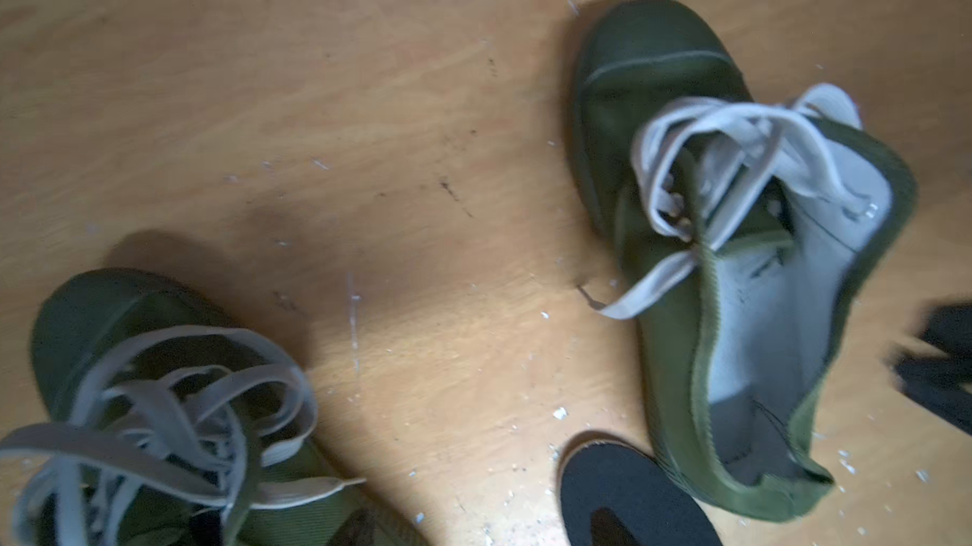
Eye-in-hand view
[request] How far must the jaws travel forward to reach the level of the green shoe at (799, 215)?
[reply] about 0.098 m
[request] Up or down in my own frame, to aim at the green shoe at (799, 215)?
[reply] up
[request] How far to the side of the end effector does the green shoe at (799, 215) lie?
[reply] right by 0.146 m
